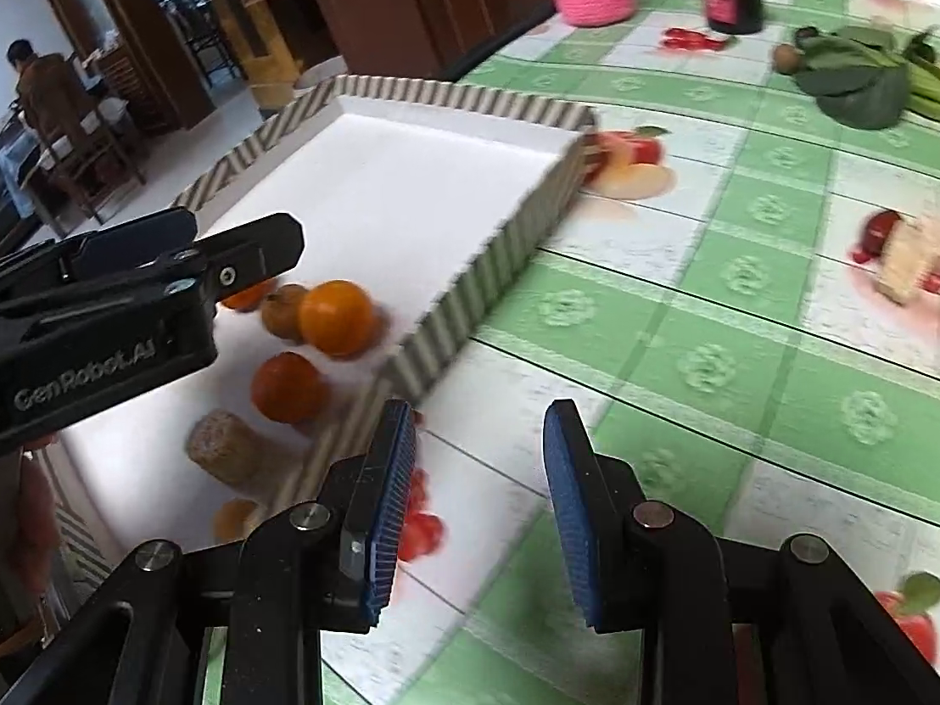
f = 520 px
**With the gripper opened to 6 cm, will the orange at (x=340, y=323) fit between the fingers?**
Yes

**Tell me the distance between the camera and the small round brown fruit at (x=279, y=311). Report lengths in cm. A rough figure will do. Just the number.**
24

**Which has the larger distance to the camera, the orange at (x=340, y=323) or the tray at (x=425, y=193)?**
tray

